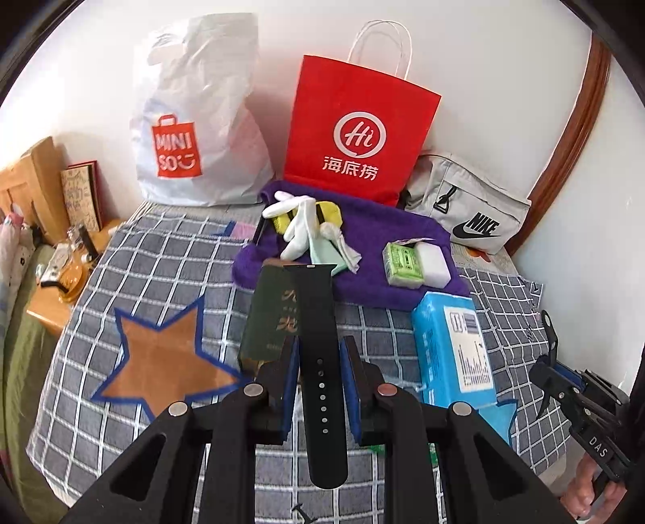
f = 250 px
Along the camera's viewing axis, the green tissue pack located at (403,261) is 0.370m out.
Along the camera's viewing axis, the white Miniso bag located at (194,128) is 0.252m out.
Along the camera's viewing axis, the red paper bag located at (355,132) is 0.348m out.
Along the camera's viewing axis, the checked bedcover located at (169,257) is 0.314m out.
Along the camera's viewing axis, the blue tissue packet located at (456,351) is 0.252m out.
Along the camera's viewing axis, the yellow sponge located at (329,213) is 0.391m out.
